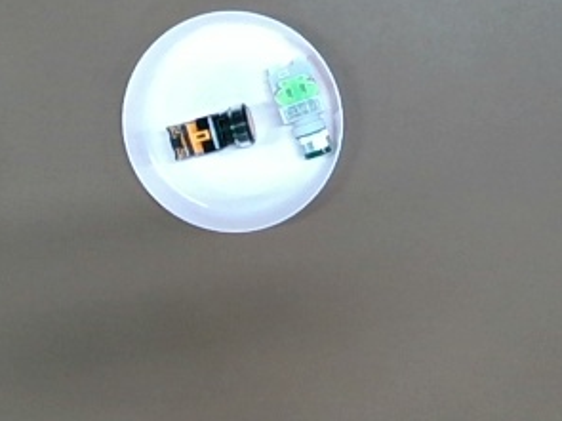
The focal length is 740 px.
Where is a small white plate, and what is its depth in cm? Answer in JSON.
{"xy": [206, 65], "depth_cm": 62.0}
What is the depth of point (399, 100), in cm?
62.5
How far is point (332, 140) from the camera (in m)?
0.612
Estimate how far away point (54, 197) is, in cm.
64.2
